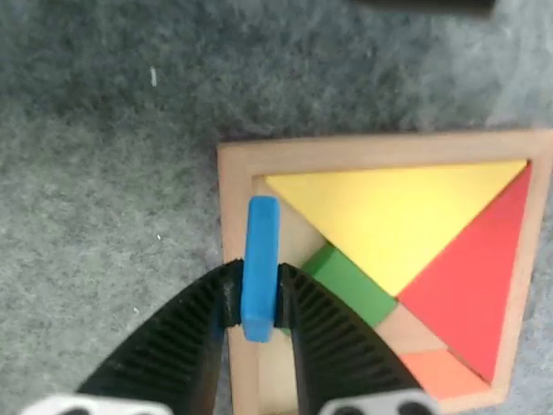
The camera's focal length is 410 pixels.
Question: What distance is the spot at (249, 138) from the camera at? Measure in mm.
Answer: 135

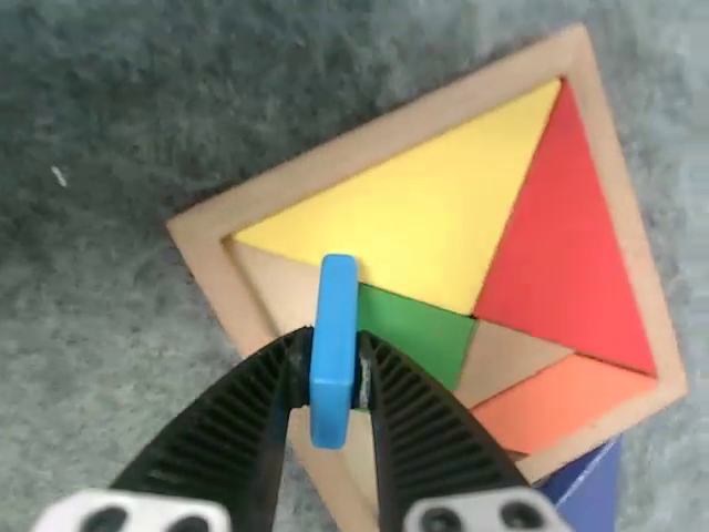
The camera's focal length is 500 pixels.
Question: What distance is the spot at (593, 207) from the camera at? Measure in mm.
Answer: 146

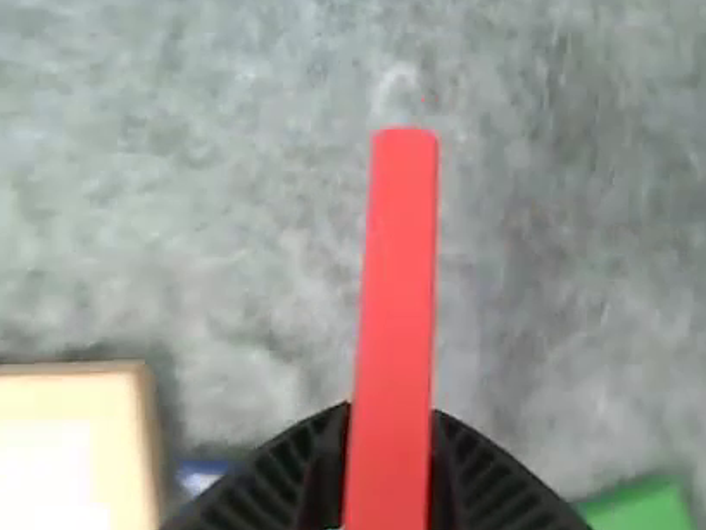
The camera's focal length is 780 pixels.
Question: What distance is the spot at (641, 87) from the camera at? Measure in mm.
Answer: 162

